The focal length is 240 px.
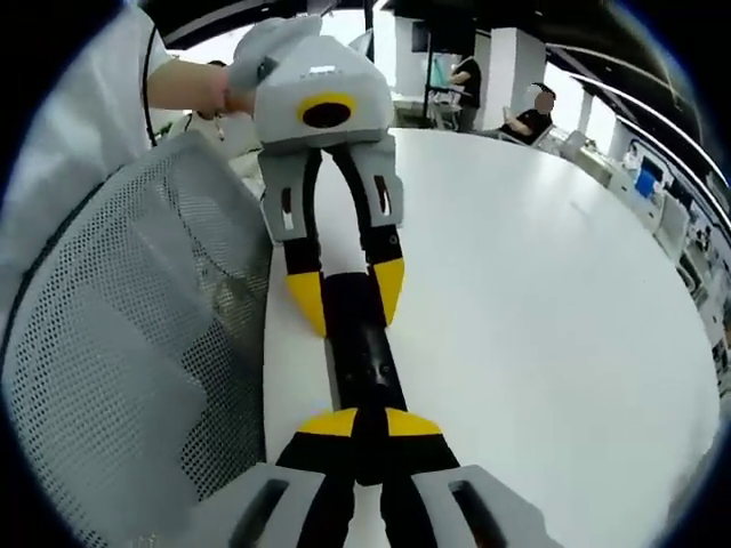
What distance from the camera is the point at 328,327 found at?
0.168 metres

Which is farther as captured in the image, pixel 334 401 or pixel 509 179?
pixel 509 179

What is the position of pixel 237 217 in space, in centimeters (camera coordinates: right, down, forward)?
(-13.4, -7.6, 21.2)

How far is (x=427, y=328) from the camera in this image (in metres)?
0.177

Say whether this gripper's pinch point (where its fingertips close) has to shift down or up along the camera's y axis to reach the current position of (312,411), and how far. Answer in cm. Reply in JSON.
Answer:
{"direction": "down", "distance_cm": 2.1}

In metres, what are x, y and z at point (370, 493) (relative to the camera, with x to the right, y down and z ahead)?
(0.002, 0.118, 0.104)

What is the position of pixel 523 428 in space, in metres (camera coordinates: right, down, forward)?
(0.109, 0.096, 0.122)

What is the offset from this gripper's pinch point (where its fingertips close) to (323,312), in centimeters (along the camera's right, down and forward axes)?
(-4.1, -4.2, 3.3)

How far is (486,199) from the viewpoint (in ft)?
1.035

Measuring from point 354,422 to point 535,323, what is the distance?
0.180 metres

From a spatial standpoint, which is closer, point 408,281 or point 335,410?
point 335,410

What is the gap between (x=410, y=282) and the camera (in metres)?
0.207

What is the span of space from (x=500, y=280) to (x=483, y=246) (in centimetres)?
5.1

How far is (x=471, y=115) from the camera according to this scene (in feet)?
5.386

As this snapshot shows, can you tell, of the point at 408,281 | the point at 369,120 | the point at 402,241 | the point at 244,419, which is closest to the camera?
the point at 369,120

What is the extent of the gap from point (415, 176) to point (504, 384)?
13.01 inches

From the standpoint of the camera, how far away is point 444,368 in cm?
15.6

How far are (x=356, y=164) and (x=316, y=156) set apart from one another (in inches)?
1.20

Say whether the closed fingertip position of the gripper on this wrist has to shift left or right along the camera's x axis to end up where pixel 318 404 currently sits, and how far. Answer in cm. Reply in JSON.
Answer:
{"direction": "left", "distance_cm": 4.3}

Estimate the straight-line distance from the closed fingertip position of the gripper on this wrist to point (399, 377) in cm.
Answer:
2.7

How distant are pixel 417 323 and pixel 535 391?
0.111m

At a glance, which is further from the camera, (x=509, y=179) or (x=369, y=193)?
(x=509, y=179)

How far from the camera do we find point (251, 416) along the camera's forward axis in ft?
0.457

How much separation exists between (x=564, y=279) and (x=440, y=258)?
0.161 m

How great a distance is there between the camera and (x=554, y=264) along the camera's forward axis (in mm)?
226

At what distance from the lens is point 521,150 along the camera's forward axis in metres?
0.606

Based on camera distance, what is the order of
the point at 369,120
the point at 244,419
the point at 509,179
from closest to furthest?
the point at 369,120 < the point at 244,419 < the point at 509,179
